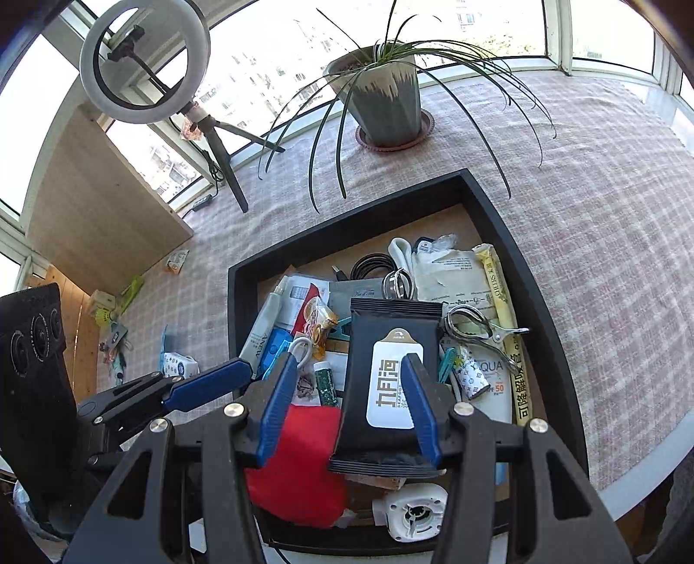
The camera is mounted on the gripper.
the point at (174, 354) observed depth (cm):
39.4
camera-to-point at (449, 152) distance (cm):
37.2
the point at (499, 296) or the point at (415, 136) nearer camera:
point at (499, 296)
